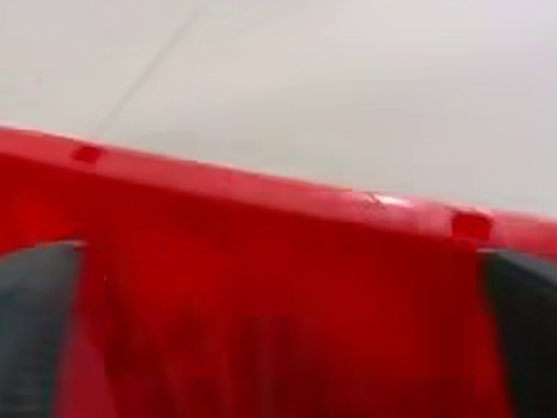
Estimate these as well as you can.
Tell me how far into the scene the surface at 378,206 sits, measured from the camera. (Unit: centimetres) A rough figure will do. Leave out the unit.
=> 16
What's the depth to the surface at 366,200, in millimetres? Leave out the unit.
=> 158
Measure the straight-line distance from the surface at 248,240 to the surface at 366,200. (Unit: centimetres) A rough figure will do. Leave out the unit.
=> 3
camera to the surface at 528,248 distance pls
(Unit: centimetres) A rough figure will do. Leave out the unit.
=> 14
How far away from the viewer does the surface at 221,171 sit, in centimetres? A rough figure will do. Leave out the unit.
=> 17
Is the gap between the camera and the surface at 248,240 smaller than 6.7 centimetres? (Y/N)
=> N.
